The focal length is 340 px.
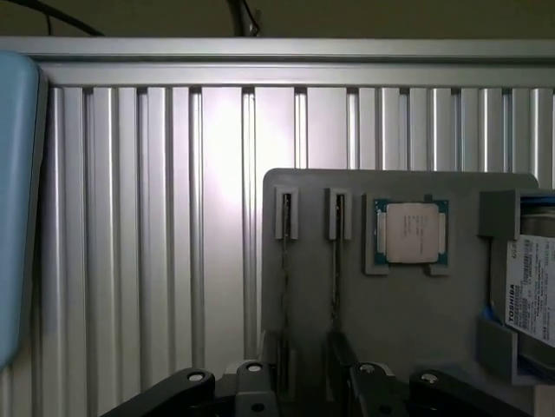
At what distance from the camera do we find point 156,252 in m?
0.26

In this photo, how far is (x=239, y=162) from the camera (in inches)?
10.20

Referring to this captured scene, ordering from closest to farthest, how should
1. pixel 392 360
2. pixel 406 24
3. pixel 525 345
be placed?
pixel 525 345, pixel 392 360, pixel 406 24

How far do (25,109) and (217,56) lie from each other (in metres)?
0.14

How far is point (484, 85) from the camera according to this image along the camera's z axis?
26.3 cm

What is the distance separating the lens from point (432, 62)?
26.4cm

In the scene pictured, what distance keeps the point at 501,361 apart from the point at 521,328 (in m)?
0.03

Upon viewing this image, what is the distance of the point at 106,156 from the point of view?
0.837 ft

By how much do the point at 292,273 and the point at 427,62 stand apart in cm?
19.3

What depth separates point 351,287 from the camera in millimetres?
252

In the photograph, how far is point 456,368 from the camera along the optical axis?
253 millimetres

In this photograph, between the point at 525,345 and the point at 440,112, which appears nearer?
the point at 525,345

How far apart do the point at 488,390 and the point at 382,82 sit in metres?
0.25

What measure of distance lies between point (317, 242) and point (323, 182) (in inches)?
1.74

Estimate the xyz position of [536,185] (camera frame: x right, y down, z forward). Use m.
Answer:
(0.197, -0.021, 0.256)

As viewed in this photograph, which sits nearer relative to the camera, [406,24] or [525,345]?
[525,345]

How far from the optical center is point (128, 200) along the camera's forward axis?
0.840 feet

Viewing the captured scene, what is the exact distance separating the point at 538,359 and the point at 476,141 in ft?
0.51

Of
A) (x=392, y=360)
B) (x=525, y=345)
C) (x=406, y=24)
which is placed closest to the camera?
(x=525, y=345)

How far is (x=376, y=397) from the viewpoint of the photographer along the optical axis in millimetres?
94

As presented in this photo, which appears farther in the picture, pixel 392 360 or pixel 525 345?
pixel 392 360

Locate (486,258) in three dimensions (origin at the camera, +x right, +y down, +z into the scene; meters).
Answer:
(0.157, 0.034, 0.254)

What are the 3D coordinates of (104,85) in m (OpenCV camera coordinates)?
(-0.131, -0.096, 0.256)
